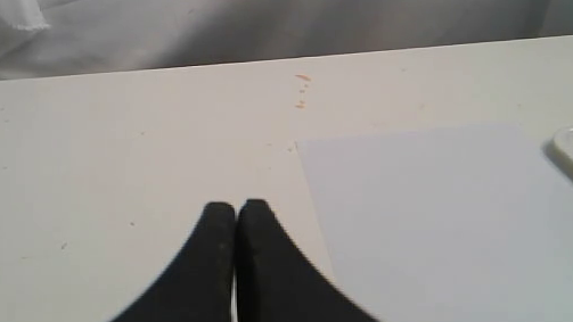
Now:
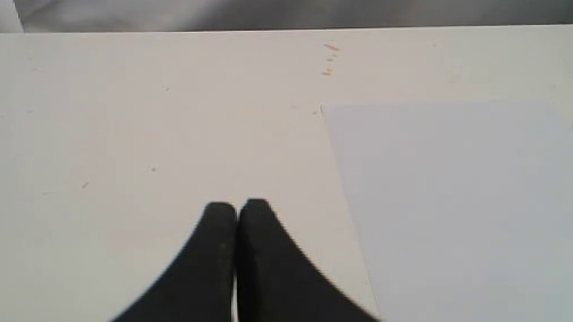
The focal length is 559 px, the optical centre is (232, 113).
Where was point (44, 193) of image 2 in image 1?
[25, 257]
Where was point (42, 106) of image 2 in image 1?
[18, 160]
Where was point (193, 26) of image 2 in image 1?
[165, 62]
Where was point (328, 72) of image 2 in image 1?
[301, 104]
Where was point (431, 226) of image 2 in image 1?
[409, 264]
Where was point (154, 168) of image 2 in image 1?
[134, 221]
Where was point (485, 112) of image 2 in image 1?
[455, 137]
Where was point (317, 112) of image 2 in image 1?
[292, 148]
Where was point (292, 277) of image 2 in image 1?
on the gripper
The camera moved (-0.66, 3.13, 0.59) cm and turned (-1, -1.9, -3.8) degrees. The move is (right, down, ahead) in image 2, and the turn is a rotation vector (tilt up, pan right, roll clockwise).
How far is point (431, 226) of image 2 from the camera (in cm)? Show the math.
In image 1: (409, 264)
Lens distortion: small
Without the rotation = (409, 264) rotated by (1, 1.9, 3.8) degrees = (419, 267)
Shift in y = 267 - 226 = 41 px
Pixels from centre = 267 - 113 = 154 px
Depth = (focal length × move down - pixels from centre × move ahead) / shift = (559 × 3.13 - 154 × 0.59) / 41 = (1749.67 - 90.86) / 41 = 1658.81 / 41 = 40.5 cm
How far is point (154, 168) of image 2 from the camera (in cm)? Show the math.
In image 1: (134, 221)
Lens distortion: small
Without the rotation = (134, 221) rotated by (1, 1.9, 3.8) degrees = (147, 204)
Shift in y = 204 - 168 = 36 px
Pixels from centre = 204 - 113 = 91 px
Depth = (focal length × move down - pixels from centre × move ahead) / shift = (559 × 3.13 - 91 × 0.59) / 36 = (1749.67 - 53.69) / 36 = 1695.98 / 36 = 47.1 cm
